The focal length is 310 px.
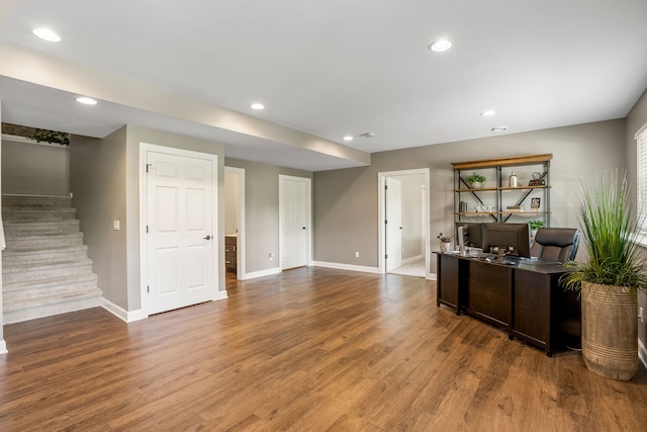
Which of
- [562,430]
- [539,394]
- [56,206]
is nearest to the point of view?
[562,430]

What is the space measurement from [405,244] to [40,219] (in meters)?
7.08

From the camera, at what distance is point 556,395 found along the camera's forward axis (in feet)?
7.00

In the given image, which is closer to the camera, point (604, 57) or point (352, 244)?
point (604, 57)

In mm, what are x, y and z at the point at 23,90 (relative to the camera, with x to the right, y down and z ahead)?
(-2461, -1029, 2576)

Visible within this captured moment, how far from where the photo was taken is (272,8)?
1.95m

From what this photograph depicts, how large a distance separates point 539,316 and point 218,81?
3.67 m

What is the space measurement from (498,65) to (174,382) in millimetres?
3653

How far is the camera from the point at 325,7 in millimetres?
1938

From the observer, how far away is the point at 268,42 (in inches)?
92.3

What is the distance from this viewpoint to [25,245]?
14.7ft

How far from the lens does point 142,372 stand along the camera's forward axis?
2.47 metres

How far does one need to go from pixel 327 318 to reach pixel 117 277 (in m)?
2.62

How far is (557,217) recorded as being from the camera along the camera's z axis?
463cm

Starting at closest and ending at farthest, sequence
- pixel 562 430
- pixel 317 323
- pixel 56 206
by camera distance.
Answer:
pixel 562 430 → pixel 317 323 → pixel 56 206

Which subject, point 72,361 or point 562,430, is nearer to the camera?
point 562,430

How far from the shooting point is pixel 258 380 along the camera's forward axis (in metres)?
2.34

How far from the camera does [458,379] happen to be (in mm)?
2338

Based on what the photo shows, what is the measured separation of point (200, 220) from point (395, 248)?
422cm

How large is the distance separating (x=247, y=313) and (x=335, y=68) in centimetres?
298

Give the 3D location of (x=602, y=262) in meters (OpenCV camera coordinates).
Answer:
(2.16, 0.36, 2.43)

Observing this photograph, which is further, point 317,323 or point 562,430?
point 317,323

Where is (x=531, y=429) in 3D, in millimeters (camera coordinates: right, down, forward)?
(1186, 1218, 1792)
